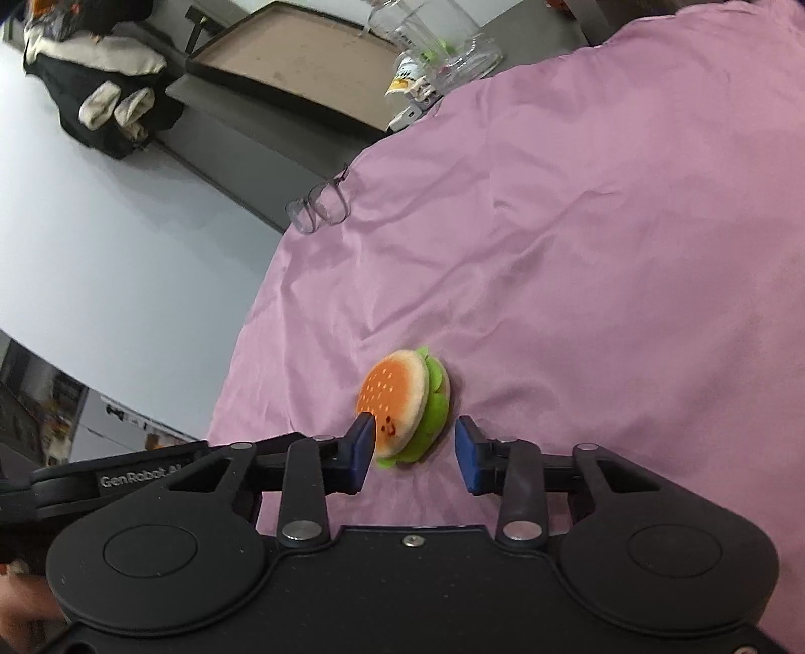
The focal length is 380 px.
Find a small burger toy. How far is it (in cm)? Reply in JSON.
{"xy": [406, 391], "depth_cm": 17.3}
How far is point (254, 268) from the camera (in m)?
1.449
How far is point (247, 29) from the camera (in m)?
0.544
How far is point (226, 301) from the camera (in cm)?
134.5
